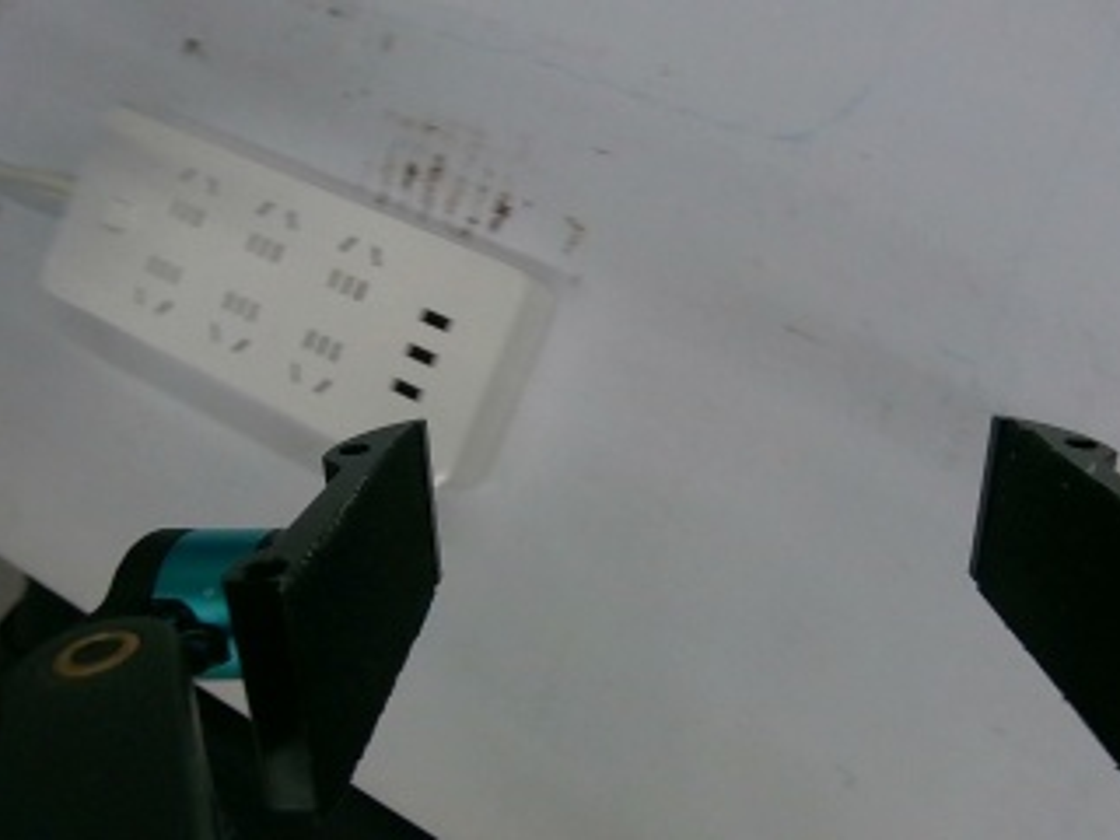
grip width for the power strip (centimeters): 8.6
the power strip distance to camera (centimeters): 29.5
